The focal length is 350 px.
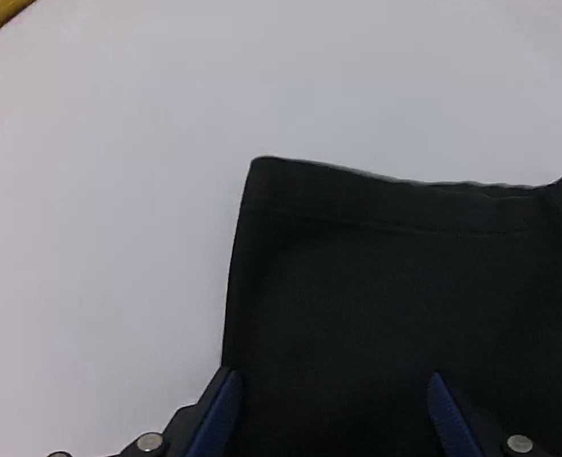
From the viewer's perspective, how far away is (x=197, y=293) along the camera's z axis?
15.6 centimetres

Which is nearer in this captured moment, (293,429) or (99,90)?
(293,429)

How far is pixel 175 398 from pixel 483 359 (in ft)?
0.432

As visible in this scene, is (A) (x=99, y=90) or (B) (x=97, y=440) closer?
(B) (x=97, y=440)

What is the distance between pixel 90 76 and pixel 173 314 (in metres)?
0.244

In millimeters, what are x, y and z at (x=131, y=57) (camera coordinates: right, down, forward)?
(-134, -153, 269)

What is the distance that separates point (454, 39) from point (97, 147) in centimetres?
28.1

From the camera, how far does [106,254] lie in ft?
0.562

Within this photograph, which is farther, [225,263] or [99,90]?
[99,90]

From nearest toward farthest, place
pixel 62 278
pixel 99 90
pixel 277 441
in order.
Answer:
1. pixel 277 441
2. pixel 62 278
3. pixel 99 90

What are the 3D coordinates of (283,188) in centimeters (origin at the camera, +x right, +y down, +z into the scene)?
(0.1, -1.8, 15.8)

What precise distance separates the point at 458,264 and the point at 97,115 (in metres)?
0.253

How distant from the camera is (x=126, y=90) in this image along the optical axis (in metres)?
0.241

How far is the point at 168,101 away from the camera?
225 mm

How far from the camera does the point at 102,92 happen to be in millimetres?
248

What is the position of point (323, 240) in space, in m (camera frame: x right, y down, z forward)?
(0.018, 0.005, 0.152)

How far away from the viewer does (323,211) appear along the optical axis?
156 mm

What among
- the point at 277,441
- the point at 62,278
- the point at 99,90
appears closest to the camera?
the point at 277,441

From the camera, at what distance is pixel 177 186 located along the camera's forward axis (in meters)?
0.187

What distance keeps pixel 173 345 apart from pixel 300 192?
8.7cm

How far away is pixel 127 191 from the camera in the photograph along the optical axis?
190 mm

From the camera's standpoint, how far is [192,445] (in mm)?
77
